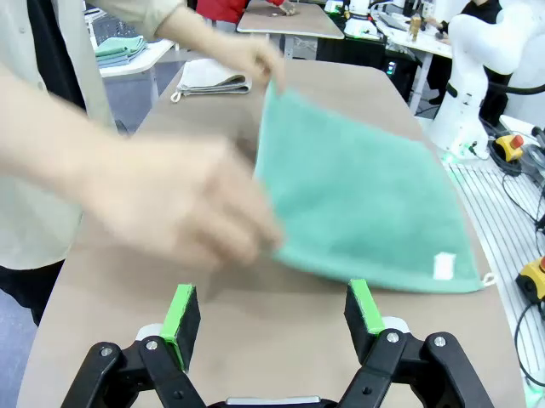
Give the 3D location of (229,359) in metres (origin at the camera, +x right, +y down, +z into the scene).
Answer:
(-0.042, 0.151, 0.285)

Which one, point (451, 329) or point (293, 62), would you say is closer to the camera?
point (451, 329)

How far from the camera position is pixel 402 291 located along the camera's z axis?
343 mm

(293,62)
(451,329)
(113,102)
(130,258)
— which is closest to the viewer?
(451,329)

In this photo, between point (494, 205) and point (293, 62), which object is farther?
point (293, 62)

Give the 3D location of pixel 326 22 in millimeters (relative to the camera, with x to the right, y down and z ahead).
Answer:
(363, -1229, 1749)

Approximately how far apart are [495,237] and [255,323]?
0.611m

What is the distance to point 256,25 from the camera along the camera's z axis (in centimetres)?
157.5

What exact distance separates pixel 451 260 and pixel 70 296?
0.499 meters

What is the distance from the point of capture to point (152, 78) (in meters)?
1.035

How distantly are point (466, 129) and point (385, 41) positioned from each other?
3.977 feet

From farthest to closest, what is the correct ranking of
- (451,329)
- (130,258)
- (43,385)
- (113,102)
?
1. (113,102)
2. (130,258)
3. (451,329)
4. (43,385)

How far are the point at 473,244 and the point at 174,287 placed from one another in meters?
0.419

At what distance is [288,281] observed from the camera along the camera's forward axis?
35.0 centimetres

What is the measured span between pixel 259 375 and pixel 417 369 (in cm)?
22.0

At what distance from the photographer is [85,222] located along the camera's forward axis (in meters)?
0.397

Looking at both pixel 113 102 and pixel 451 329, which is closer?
pixel 451 329

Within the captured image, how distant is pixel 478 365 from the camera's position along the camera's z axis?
27.1 cm

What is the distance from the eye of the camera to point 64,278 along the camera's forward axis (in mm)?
331

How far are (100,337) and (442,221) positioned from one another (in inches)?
18.64

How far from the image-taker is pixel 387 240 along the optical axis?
38.2 cm

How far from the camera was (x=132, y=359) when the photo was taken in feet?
0.308

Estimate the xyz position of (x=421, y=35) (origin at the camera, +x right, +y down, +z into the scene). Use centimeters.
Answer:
(106.1, -123.5, 176.0)
